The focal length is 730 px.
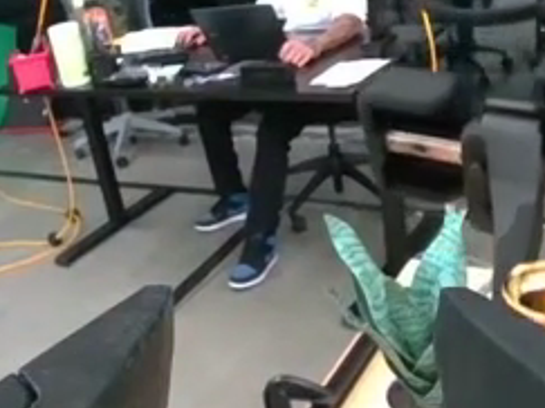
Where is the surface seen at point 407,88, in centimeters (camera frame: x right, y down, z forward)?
(5.6, -4.8, 30.5)

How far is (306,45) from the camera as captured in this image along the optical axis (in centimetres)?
241.4

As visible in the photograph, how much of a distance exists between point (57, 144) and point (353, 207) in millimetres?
2182

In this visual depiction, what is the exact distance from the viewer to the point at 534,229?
0.264 metres

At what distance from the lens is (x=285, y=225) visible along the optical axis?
10.297 feet

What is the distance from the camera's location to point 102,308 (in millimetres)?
2737

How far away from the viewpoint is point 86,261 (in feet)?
10.179

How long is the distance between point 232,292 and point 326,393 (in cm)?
195.2

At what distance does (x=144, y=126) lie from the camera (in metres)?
4.556

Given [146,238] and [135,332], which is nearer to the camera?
[135,332]

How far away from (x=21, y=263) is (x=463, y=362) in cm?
327.5

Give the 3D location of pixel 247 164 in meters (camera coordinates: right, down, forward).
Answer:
(-0.121, -0.184, 3.393)

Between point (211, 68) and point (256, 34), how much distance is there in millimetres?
207

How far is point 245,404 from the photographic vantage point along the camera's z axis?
214.6 centimetres

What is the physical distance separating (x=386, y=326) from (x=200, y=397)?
1.643 meters

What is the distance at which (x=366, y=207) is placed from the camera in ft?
10.289

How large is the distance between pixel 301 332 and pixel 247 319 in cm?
21.4

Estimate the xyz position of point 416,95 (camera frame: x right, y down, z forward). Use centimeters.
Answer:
(5.8, -4.5, 29.9)

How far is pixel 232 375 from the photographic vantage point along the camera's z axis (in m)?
2.273
